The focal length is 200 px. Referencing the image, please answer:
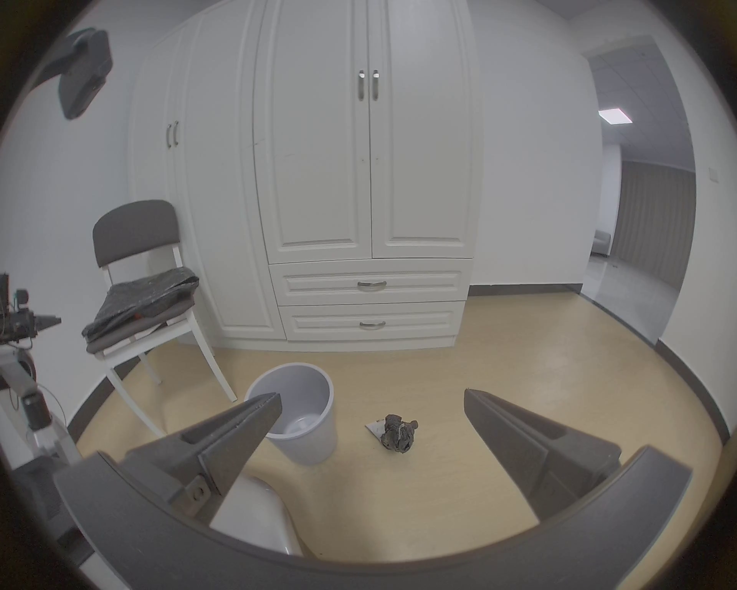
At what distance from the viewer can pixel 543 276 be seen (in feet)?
4.372

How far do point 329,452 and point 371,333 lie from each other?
49.5 centimetres

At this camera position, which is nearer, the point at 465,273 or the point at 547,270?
the point at 465,273

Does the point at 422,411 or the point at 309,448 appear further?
the point at 422,411

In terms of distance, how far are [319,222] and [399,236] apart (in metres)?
0.282

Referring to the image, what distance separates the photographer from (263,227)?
653mm

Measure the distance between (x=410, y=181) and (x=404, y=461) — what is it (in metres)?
0.867

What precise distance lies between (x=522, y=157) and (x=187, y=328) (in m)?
1.954

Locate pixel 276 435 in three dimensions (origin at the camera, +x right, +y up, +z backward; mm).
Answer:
(-189, -289, -337)

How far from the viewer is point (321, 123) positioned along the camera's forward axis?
0.507 meters

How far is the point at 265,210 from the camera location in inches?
24.66

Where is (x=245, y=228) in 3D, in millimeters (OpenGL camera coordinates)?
(-459, 250, -651)

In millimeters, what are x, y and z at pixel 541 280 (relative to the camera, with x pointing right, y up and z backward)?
(1463, 127, -1348)

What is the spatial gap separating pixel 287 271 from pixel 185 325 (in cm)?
40.3

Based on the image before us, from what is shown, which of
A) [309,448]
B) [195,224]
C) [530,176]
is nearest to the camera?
[309,448]

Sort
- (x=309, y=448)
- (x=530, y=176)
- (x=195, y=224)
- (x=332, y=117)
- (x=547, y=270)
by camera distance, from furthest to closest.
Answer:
(x=547, y=270) > (x=530, y=176) > (x=195, y=224) > (x=332, y=117) > (x=309, y=448)

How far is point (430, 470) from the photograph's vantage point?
1.434 feet

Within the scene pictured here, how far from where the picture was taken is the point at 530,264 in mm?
1291

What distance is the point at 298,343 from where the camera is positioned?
2.935ft

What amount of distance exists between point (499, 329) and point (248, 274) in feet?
4.296

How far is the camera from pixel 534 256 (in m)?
1.259

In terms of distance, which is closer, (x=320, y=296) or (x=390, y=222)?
(x=390, y=222)

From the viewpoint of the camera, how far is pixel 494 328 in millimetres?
1034
